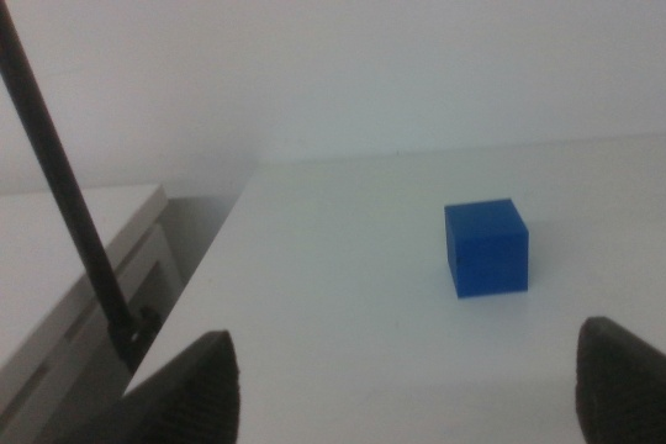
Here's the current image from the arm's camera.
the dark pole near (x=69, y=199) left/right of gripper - Left
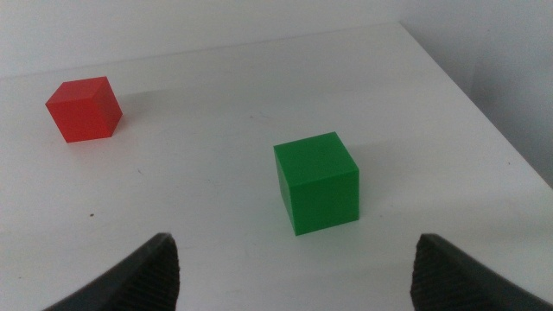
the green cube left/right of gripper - Right
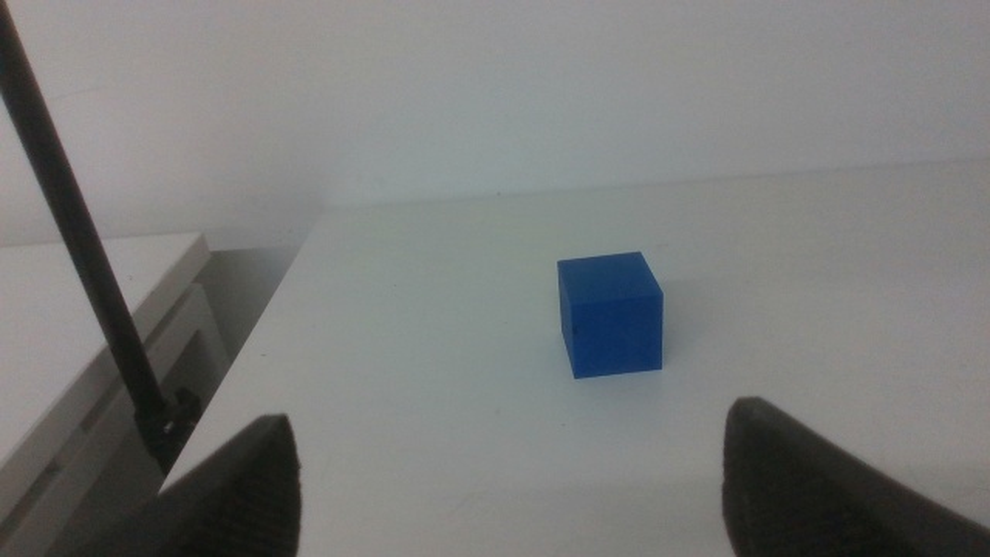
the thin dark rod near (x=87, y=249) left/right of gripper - Left
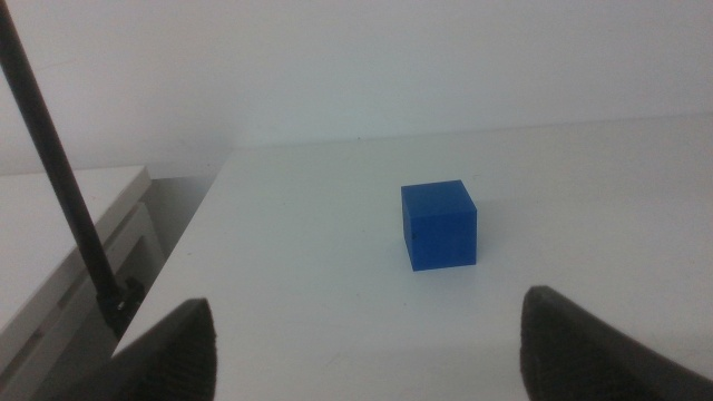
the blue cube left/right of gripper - Right
